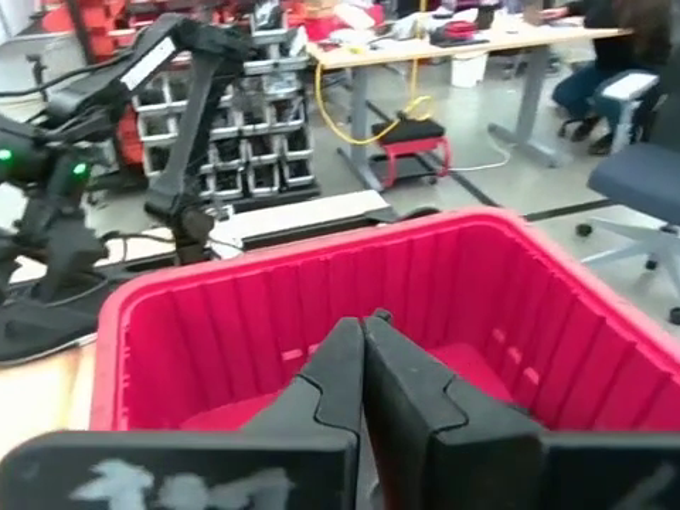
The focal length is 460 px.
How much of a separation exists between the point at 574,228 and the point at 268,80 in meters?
1.72

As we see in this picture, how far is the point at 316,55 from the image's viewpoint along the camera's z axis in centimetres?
224.1

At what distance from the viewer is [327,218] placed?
0.89m

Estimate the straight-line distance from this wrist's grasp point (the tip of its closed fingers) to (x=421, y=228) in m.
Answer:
0.40

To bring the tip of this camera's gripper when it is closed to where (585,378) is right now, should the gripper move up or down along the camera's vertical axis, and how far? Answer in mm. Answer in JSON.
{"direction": "down", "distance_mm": 95}

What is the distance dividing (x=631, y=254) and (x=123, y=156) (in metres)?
2.65

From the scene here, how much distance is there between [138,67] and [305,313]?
14.98 inches

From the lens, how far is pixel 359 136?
291.7 centimetres

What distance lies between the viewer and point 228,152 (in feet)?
7.71

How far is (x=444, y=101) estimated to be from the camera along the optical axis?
4089 millimetres

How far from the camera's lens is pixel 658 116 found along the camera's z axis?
1.98 m

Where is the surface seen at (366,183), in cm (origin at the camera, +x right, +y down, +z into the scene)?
(15.2, -43.2, 278.4)

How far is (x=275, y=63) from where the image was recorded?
211.8 cm

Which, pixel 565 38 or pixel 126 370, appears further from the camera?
pixel 565 38

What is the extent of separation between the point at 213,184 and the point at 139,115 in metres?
0.49

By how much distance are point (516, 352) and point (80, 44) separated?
253.4 centimetres

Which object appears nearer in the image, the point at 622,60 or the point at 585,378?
the point at 585,378

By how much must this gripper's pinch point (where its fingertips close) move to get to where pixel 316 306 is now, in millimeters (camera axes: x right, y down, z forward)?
(-31, 38, 398)

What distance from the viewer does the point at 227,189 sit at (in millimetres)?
2458

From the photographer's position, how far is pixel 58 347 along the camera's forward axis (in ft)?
2.01

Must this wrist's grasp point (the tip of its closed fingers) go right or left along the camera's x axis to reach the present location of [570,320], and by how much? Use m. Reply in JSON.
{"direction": "right", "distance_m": 0.211}

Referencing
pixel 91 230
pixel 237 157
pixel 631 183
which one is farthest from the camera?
pixel 237 157

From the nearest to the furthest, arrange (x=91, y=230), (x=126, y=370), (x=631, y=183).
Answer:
1. (x=126, y=370)
2. (x=91, y=230)
3. (x=631, y=183)

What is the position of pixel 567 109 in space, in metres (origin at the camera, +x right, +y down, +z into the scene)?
(1.536, -0.985, 3.186)

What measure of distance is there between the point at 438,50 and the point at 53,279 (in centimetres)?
224.5

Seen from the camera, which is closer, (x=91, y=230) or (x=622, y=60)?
(x=91, y=230)

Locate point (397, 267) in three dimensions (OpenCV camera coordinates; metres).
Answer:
(0.063, 0.013, 0.515)
